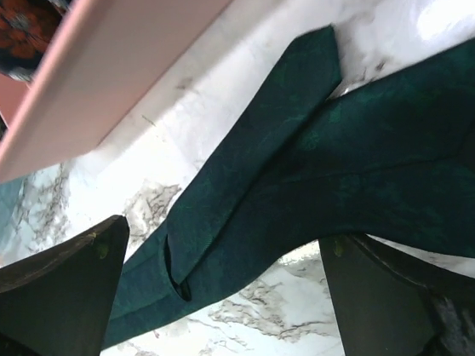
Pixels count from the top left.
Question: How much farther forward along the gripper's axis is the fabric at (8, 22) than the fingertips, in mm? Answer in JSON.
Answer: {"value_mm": 60}

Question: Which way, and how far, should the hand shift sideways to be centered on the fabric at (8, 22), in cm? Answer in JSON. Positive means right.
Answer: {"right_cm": -9.0}

